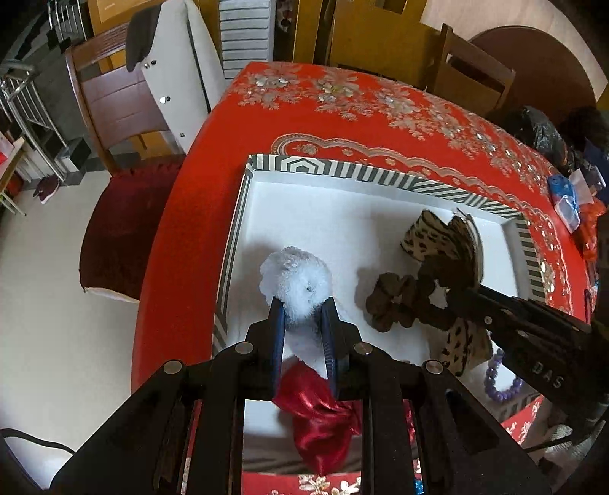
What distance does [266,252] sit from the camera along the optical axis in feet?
0.595

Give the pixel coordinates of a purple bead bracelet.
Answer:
(502, 385)

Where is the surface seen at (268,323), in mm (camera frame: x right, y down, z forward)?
(-14, 32, 95)

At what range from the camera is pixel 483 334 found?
0.126 metres

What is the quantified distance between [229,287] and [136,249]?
49.6 cm

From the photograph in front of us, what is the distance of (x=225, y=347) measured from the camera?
5.30 inches

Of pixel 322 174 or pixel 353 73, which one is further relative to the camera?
pixel 353 73

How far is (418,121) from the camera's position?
0.296 m

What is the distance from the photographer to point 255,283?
0.171m

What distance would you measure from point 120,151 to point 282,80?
1540mm

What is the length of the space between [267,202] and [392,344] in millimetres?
156

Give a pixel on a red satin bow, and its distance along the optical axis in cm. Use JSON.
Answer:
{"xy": [319, 415], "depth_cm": 12.1}

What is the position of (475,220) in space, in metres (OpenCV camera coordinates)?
(0.205, -0.034, 0.221)

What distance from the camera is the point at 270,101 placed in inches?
10.70

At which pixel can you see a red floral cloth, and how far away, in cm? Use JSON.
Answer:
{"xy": [342, 110], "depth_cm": 27.7}

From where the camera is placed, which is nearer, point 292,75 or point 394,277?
point 394,277

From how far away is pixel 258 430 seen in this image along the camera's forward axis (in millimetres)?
127

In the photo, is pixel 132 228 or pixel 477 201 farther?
pixel 132 228

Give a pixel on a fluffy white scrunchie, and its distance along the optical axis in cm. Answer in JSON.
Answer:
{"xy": [295, 280], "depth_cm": 11.4}

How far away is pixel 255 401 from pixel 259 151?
228 millimetres

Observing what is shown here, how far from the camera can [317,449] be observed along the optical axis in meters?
0.102
